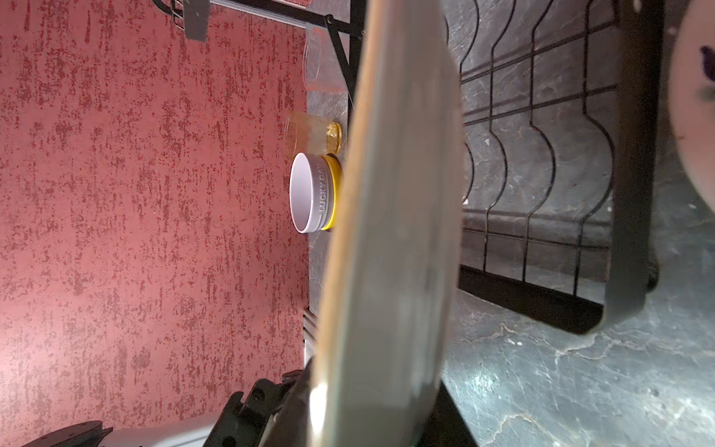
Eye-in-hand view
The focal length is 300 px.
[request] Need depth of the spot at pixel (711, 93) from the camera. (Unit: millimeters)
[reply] 136 mm
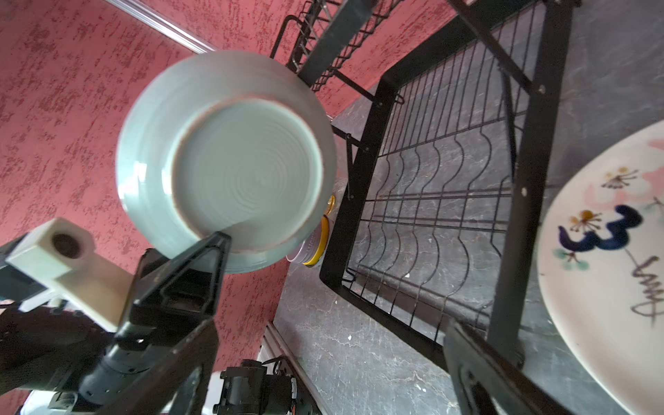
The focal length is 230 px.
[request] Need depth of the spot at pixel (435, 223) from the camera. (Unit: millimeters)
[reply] 313 mm
